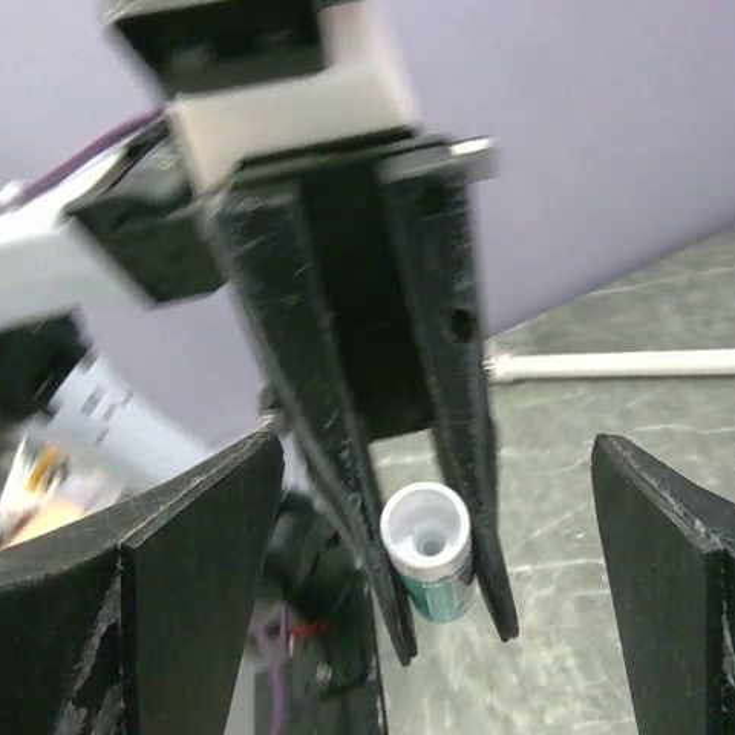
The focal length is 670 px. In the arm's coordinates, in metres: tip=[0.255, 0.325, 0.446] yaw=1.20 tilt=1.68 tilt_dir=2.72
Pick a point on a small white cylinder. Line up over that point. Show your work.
Small white cylinder: pixel (426, 513)
Where the gripper would land: (485, 518)
Gap right in the image ≈ -0.008 m
Gap up in the image ≈ -0.008 m
Image right, in the arm's axes = (cos(yaw), sin(yaw)) = (cos(1.20), sin(1.20)) = (0.362, 0.932)
Image up, in the arm's axes = (-sin(yaw), cos(yaw)) = (-0.932, 0.362)
Move = gap right * image right + gap up * image up = -0.008 * (0.362, 0.932) + (-0.008) * (-0.932, 0.362) = (0.005, -0.010) m
New position = tip + move = (0.255, 0.325) + (0.005, -0.010) = (0.260, 0.315) m
Length of the move = sqrt(0.005^2 + (-0.010)^2) = 0.011 m
Lined up before moving (within 0.02 m)? 0.011 < 0.02, so yes
